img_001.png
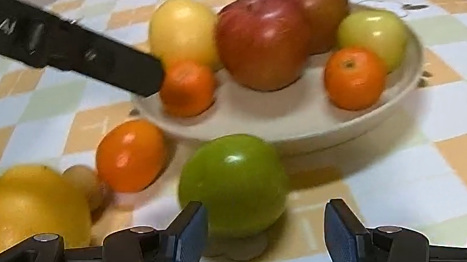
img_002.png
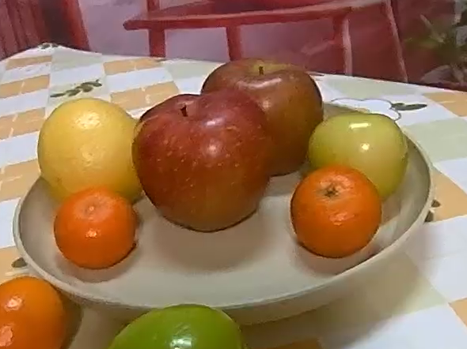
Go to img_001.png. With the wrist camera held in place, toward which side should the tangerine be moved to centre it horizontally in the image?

right

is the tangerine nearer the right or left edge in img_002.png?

right

